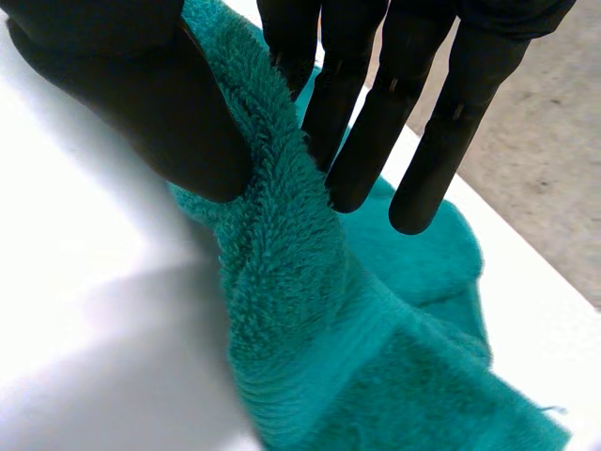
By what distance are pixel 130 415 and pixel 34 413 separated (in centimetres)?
2.8

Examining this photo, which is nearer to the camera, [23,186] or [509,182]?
[23,186]

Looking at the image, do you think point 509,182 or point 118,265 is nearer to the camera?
point 118,265

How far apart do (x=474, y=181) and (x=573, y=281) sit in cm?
20.6

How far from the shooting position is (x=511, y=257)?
466 millimetres

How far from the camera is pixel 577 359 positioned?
0.357 meters

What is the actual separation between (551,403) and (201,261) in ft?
0.912

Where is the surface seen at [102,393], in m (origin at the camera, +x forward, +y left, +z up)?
(0.127, 0.067, -0.059)

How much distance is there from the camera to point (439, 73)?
0.629 m

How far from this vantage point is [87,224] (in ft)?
0.554

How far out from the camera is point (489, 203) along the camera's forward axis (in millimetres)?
605

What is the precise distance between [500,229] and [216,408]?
1.684 ft

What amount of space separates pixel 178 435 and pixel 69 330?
56 mm

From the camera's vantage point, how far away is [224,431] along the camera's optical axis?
138mm

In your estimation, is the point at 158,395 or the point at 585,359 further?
the point at 585,359

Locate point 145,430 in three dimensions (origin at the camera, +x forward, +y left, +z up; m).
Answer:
(0.125, 0.052, -0.071)

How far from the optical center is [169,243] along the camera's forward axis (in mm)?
183

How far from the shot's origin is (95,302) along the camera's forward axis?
147 mm

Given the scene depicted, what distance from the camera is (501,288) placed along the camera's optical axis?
0.373 metres

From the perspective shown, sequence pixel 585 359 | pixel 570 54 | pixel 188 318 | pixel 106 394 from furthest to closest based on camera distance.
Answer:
pixel 570 54 > pixel 585 359 > pixel 188 318 > pixel 106 394

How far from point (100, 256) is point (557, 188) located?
611mm

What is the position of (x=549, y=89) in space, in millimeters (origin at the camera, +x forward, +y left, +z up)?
(534, -368, 193)

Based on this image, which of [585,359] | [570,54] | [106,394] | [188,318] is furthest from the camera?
[570,54]
